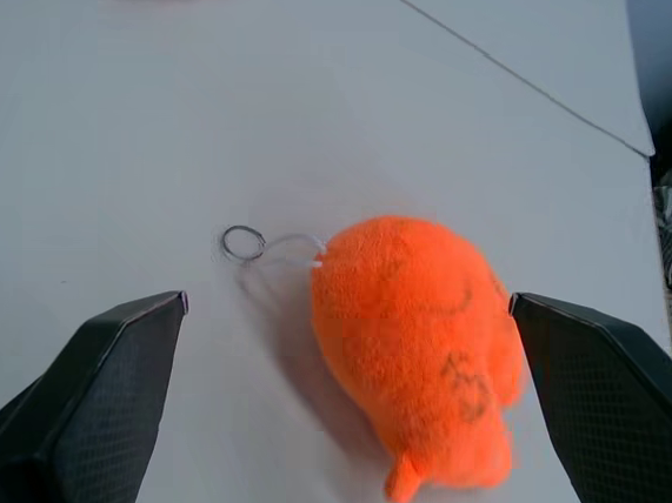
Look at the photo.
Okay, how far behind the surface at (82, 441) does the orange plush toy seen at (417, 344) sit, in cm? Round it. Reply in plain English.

Behind the surface at (82, 441), at a greater camera distance, sits the orange plush toy seen at (417, 344), by 8 cm.

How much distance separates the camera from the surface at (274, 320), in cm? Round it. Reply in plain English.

In this image, the depth of the surface at (274, 320) is roughly 17 cm.

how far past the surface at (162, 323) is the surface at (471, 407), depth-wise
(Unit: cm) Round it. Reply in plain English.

Compared with the surface at (162, 323), the surface at (471, 407) is farther from the lens by 5 cm.

